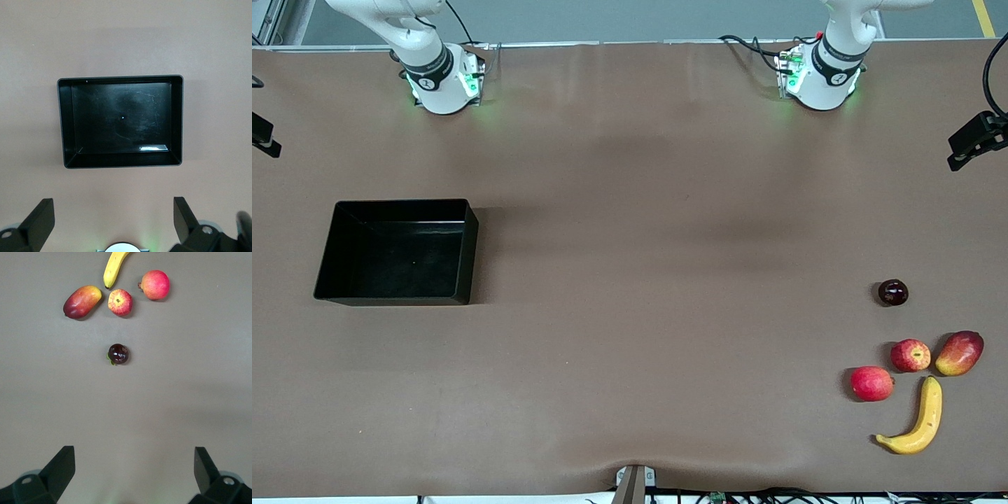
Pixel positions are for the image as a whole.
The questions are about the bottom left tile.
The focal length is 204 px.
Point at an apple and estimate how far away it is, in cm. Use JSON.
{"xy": [119, 302], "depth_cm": 55.2}
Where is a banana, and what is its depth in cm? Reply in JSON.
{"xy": [114, 267], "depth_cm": 57.0}
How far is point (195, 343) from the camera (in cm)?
61.9
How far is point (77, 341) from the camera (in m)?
0.637
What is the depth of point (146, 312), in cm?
61.5
